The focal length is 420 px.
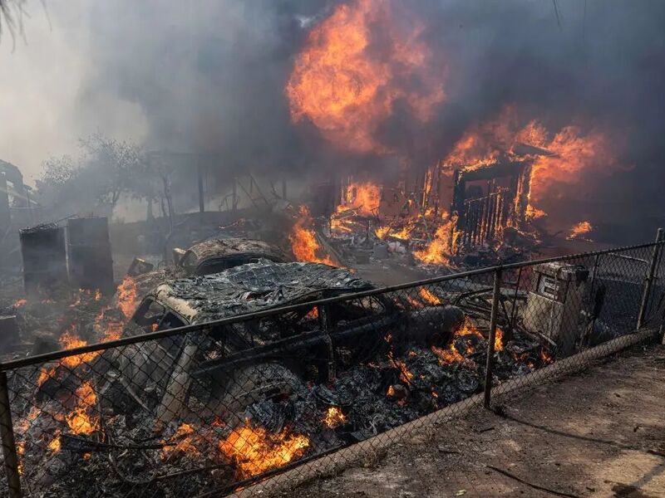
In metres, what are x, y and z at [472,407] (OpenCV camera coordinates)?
(1.40, 1.58, 4.14)

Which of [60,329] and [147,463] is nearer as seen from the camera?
[147,463]

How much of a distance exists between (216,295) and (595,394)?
447 centimetres

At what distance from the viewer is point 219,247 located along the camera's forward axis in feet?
28.1

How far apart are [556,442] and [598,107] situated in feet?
86.0

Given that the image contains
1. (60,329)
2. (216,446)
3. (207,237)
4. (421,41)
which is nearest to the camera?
(216,446)

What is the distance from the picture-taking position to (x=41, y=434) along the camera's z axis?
4561 mm

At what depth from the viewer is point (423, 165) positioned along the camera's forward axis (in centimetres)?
2322

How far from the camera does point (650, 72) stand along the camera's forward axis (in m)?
23.9

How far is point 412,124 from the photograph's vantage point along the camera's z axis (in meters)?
23.3

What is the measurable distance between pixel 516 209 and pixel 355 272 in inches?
504

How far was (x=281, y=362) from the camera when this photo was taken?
443cm

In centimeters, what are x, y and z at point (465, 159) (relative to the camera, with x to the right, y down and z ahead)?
(718, -484, 2249)

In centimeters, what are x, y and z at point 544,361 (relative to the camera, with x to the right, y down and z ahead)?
(325, 173, 638)

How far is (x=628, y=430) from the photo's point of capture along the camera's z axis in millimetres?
3798

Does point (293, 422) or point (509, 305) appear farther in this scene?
point (509, 305)

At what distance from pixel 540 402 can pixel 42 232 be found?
42.6ft

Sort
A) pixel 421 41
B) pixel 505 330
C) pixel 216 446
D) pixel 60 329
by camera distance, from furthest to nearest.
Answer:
pixel 421 41
pixel 60 329
pixel 505 330
pixel 216 446

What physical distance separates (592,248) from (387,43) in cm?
1502

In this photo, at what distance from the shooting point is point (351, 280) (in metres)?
5.57

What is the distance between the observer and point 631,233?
21.7m

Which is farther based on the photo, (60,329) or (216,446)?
(60,329)

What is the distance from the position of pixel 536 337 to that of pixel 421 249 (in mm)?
10979
